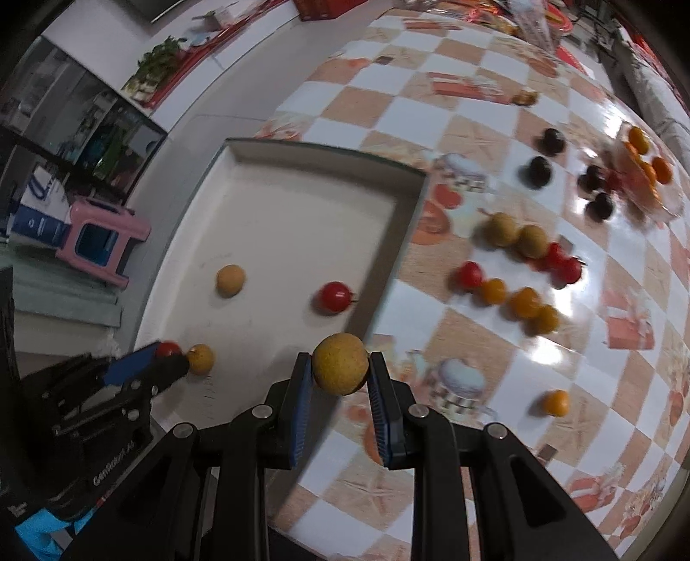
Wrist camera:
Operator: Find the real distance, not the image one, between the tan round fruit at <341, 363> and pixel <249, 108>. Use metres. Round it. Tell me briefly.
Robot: The Euclidean distance from the tan round fruit at <341, 363> to pixel <249, 108> measures 1.48 m.
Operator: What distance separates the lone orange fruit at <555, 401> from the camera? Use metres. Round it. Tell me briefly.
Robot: Along the camera's viewing axis, the lone orange fruit at <555, 401> is 0.13 m out.
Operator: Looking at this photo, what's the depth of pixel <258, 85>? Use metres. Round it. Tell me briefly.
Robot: The camera sees pixel <258, 85> at a depth of 1.12 m.
